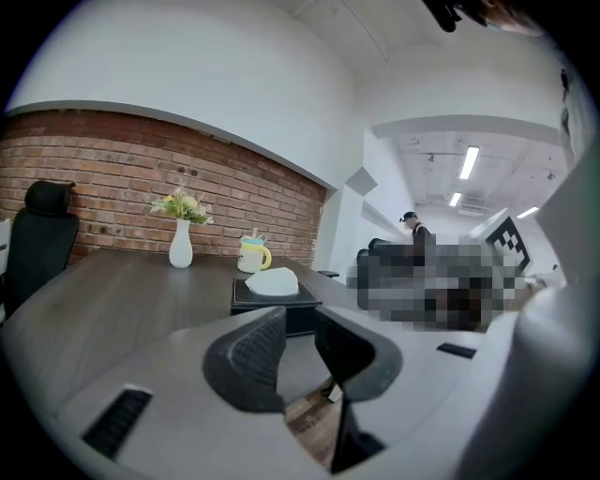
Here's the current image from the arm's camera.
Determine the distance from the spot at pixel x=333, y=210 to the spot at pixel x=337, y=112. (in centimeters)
96.3 cm

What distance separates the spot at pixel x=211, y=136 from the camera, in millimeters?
610 mm

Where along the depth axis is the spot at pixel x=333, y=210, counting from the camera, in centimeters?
124.9 cm

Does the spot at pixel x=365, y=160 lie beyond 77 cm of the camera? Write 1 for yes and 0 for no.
1

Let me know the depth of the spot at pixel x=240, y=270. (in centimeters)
64.9 cm

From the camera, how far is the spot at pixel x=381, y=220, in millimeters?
2439 mm

